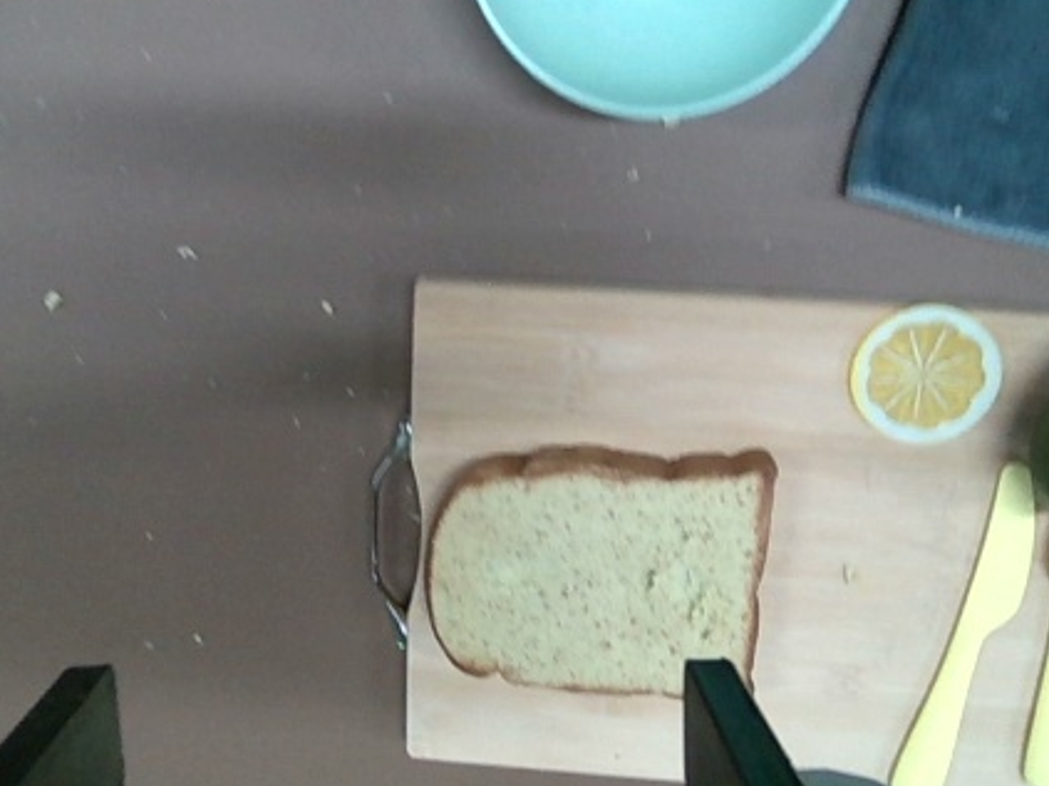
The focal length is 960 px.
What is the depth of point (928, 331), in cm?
37.7
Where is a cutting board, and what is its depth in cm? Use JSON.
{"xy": [519, 365], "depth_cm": 40.1}
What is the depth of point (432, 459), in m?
0.417
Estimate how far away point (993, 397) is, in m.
0.384
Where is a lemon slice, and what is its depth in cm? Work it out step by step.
Position in the image: (926, 370)
Edges: (875, 425), (977, 323)
Apparent size = √((977 − 875)² + (425 − 323)²) = 144 px
True size ≈ 5.6 cm
Depth = focal length × true size ÷ apparent size = 960 × 5.6 ÷ 144 = 37.3 cm
